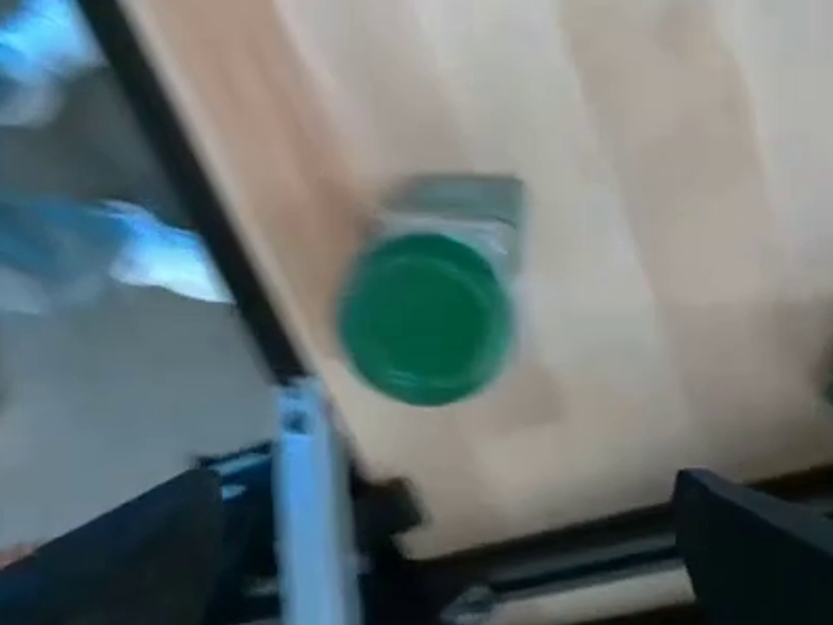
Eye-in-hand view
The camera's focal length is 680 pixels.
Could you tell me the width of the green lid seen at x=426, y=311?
4.1cm wide.
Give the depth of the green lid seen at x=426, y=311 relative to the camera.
Roughly 16.2cm.
